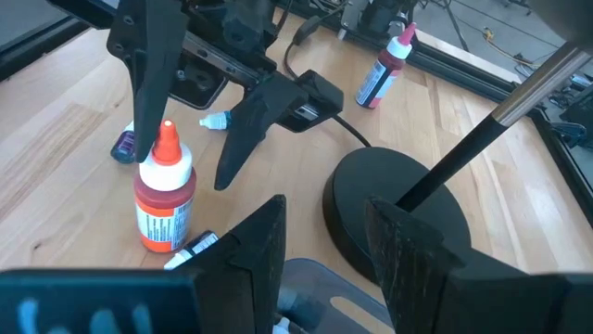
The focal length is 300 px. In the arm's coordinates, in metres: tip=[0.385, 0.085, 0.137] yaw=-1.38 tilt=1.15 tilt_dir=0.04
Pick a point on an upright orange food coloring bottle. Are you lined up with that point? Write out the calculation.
Upright orange food coloring bottle: at (163, 200)
Going straight down, the gripper lands at: (246, 330)
Error right in the picture ≈ -0.067 m
Error up in the picture ≈ 0.040 m
Picture right, in the arm's axes = (cos(yaw), sin(yaw)) = (cos(-1.38), sin(-1.38)) = (0.190, -0.982)
Picture up, in the arm's axes = (-sin(yaw), cos(yaw)) = (0.982, 0.190)
Move = error right × picture right + error up × picture up = -0.067 × (0.190, -0.982) + 0.040 × (0.982, 0.190) = (0.027, 0.073) m
New position = tip + move = (0.385, 0.085) + (0.027, 0.073) = (0.412, 0.158) m
Length of the move = √(0.027² + 0.073²) = 0.078 m
Lined up (within 0.02 m)? 0.078 ≥ 0.02, so no
